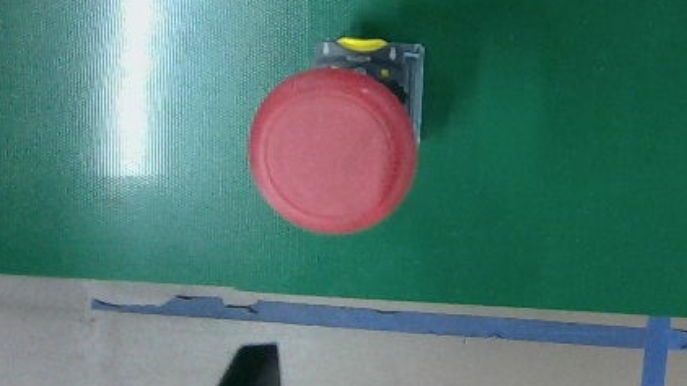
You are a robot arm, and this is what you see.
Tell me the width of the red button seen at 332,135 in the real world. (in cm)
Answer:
4.1
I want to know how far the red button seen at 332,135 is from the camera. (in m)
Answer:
0.184
